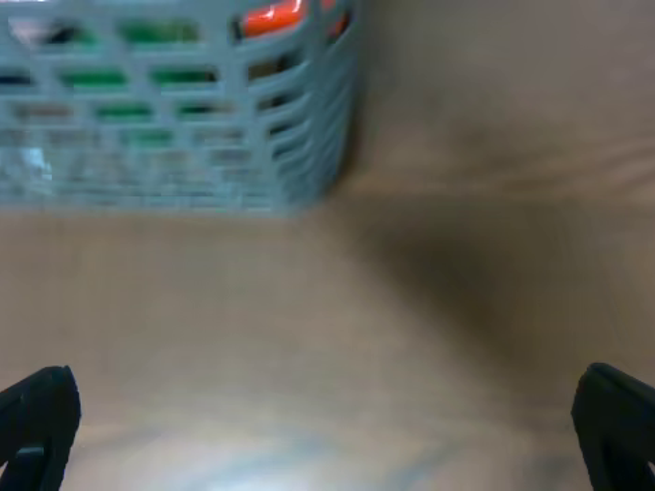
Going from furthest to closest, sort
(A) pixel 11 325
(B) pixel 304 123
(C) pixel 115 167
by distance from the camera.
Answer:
(A) pixel 11 325, (C) pixel 115 167, (B) pixel 304 123

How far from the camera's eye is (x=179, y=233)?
355 millimetres

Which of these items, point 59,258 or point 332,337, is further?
point 59,258

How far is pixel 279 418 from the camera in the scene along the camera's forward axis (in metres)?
0.302

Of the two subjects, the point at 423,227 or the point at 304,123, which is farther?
the point at 423,227

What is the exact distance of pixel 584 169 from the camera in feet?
1.154

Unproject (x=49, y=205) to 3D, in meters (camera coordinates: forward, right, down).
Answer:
(0.328, -0.206, -0.030)

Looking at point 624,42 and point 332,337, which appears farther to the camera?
point 624,42

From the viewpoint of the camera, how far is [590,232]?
0.334 meters

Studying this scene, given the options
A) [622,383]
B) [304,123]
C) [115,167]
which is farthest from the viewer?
[115,167]

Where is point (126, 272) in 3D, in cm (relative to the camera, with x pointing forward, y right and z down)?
(34.7, -15.7, 2.1)

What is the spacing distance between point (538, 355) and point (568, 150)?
0.562ft

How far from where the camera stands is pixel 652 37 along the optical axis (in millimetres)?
393

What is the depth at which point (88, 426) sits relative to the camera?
30.9 centimetres

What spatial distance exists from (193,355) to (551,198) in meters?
0.299

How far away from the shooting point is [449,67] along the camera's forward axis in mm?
396

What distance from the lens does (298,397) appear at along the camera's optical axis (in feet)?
1.004

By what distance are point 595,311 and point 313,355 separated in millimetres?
204

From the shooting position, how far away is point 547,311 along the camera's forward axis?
1.033 ft

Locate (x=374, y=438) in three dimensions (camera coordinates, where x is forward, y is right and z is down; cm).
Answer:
(29.4, 3.1, 12.8)

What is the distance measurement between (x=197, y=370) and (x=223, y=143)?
0.172m

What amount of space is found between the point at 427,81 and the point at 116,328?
329mm

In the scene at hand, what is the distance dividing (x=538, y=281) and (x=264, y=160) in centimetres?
21.9
